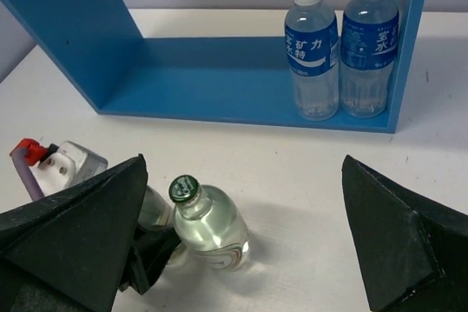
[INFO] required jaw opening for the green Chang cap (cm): 2.6
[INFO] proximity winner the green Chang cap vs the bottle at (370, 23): green Chang cap
